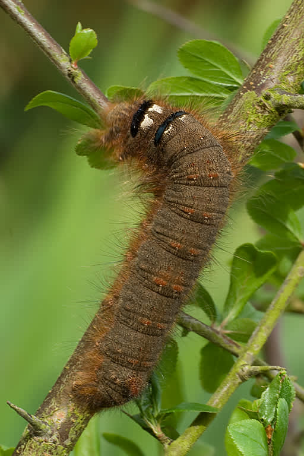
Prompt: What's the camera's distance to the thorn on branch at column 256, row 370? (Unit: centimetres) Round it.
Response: 15

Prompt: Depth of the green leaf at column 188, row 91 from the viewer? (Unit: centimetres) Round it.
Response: 18

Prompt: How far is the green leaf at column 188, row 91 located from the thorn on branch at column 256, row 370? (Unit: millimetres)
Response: 66

